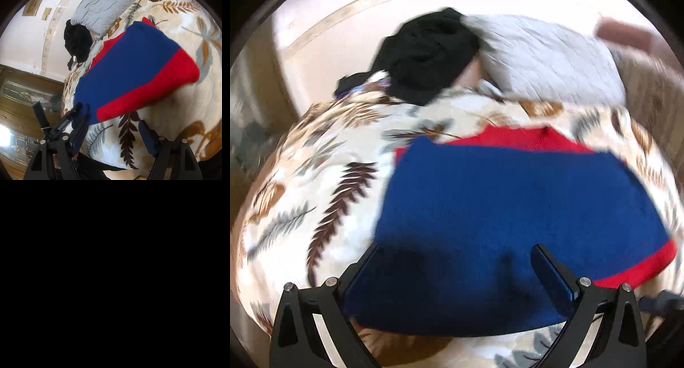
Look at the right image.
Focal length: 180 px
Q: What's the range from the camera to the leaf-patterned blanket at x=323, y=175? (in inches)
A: Depth: 9.0 in.
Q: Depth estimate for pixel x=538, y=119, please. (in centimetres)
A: It's about 32.9 cm away.
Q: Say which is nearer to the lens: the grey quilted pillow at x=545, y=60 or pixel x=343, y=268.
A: Pixel x=343, y=268 is nearer the lens.
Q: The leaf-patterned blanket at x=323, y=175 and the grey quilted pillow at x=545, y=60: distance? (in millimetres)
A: 576 mm
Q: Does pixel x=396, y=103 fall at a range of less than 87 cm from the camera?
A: Yep
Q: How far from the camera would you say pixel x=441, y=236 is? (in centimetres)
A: Estimated at 14.6 cm.
